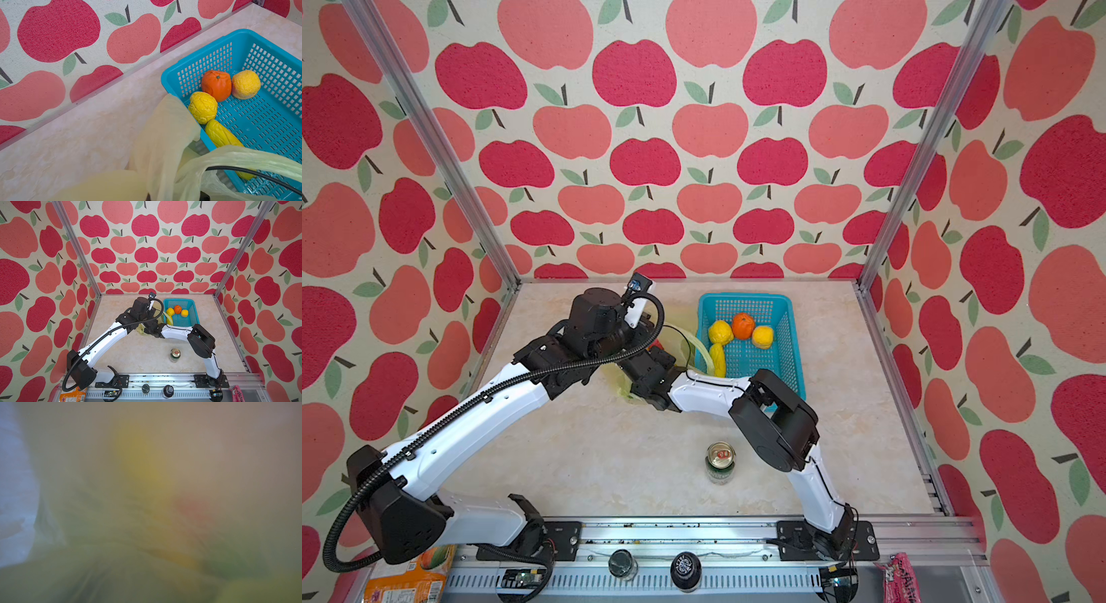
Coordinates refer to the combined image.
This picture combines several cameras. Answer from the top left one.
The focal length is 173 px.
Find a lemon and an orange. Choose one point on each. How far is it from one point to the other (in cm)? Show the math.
Lemon: at (203, 107), depth ~ 37.9 cm
Orange: at (216, 85), depth ~ 40.8 cm
Offset in the image plane ~ 6.1 cm
Depth offset = 40.8 - 37.9 = 2.9 cm
Straight-line distance = sqrt(offset in the image plane**2 + depth offset**2) = sqrt(6.1**2 + 2.9**2) = 6.8 cm
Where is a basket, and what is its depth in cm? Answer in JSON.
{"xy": [290, 130], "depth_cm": 38.2}
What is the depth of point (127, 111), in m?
0.487
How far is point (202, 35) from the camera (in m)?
0.612
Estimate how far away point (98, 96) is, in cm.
53.3
